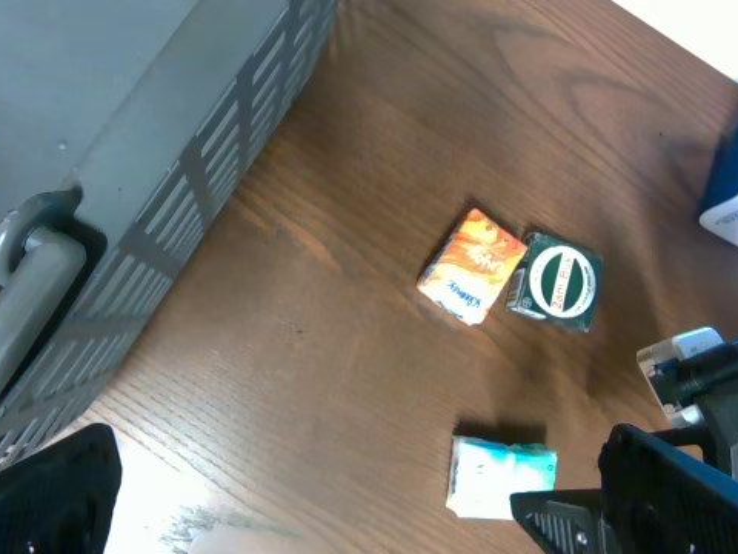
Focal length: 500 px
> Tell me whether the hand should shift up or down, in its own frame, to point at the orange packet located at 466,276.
down
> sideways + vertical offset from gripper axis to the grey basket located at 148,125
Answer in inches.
left: 2.9; up: 1.7
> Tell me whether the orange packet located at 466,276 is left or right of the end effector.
right
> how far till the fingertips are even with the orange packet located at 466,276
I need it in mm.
262
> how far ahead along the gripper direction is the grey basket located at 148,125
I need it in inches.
4.3
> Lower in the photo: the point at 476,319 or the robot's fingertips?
the robot's fingertips
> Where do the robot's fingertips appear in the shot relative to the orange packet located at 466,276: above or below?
below
